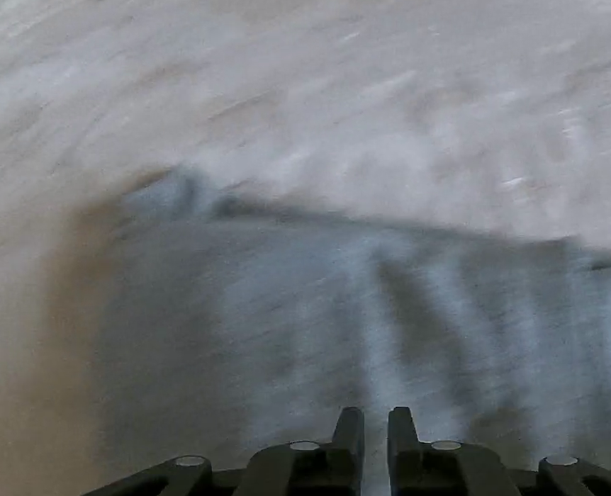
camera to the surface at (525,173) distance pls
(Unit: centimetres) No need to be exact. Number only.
30
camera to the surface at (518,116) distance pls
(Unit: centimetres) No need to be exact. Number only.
33
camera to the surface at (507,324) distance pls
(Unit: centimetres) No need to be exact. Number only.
25
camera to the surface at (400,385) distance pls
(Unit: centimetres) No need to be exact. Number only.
24
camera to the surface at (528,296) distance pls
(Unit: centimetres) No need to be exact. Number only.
26
